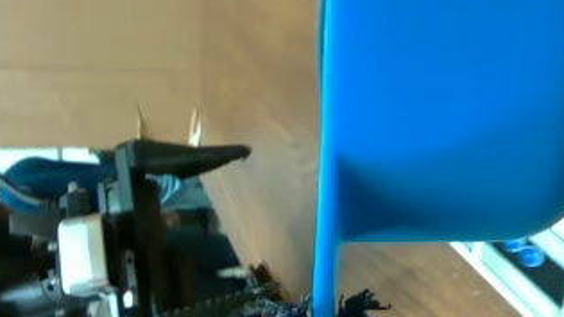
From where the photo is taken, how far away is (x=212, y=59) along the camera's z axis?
1044 mm

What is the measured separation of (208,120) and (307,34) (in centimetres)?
48.1

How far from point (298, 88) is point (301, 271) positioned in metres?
0.207

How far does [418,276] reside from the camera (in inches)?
17.39

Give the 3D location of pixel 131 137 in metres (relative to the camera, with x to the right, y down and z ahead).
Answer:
(-0.270, -0.041, 1.083)

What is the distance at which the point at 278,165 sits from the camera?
73.4 cm

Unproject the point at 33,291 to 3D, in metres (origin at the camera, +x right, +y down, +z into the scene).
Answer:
(-0.173, 0.092, 0.429)

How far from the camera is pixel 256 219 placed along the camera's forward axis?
2.701 feet

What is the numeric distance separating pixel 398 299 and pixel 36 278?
0.269 m

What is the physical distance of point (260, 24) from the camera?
0.784 metres

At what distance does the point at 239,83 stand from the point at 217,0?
18.9cm

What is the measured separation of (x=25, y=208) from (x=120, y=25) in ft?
2.052

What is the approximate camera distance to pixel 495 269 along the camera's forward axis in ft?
1.100

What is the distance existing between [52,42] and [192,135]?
0.304 metres

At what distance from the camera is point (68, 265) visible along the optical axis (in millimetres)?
336

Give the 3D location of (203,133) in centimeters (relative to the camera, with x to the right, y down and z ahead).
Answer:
(-14.7, -4.9, 112.5)

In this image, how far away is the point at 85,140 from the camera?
1.050 metres

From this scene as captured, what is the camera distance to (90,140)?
3.455 ft
